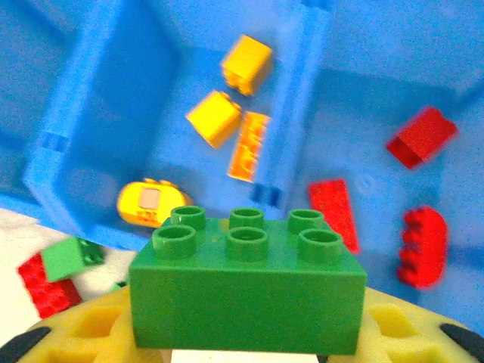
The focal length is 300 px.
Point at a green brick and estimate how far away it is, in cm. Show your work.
Pixel: (231, 283)
Edges: (129, 275), (365, 284)
Span in the image = sqrt((365 - 129)**2 + (284 - 275)**2) = 236 px
Actual span ~ 4.8 cm
Depth = focal length * actual span / span in the image = 300 * 4.8 / 236 = 6.1 cm
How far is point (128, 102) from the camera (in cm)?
25.7
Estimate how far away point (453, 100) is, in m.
0.275
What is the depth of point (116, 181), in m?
0.268
